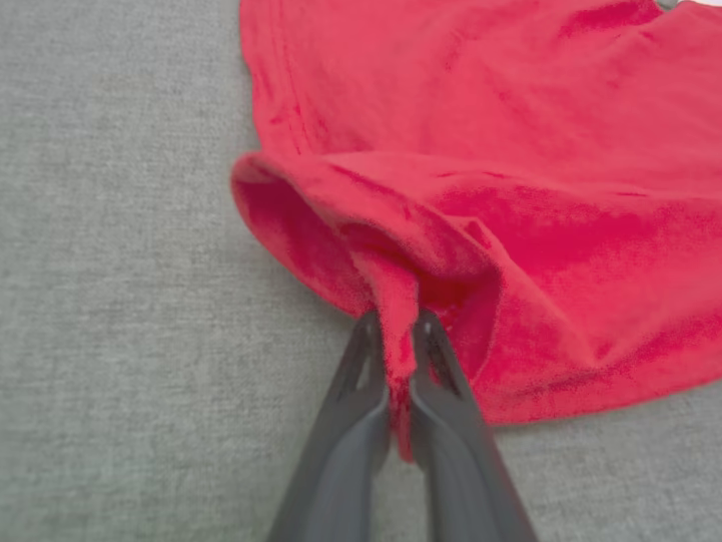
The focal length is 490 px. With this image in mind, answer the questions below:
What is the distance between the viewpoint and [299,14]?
0.205 metres

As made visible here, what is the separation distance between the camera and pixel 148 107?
16.3 cm

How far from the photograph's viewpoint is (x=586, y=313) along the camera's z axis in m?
0.136

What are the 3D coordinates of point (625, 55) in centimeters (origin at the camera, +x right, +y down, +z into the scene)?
(12.4, -10.2, 22.2)

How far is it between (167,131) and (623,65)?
0.198 metres

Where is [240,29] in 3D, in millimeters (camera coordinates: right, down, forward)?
(-46, -92, 195)

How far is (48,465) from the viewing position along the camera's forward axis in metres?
0.103

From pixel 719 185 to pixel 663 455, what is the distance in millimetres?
118

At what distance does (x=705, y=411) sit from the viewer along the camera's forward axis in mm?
127

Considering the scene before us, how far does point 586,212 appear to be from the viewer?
0.458ft

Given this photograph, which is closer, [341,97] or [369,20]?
[341,97]

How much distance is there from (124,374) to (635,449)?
0.126 metres

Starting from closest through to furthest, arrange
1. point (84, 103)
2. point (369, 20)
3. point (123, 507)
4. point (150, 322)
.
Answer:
point (123, 507), point (150, 322), point (84, 103), point (369, 20)

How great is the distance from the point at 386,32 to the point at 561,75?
76mm

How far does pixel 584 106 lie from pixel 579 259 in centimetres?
8.8

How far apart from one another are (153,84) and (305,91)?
0.163 feet

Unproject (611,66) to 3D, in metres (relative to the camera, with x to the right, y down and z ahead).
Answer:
(0.113, -0.093, 0.215)

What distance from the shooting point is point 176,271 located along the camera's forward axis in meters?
0.130

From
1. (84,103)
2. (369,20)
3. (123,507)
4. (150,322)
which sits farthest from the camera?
(369,20)

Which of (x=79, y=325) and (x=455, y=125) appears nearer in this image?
(x=79, y=325)

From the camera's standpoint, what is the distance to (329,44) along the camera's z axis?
0.194m

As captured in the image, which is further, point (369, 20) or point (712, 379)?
point (369, 20)

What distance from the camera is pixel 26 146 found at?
5.80 inches
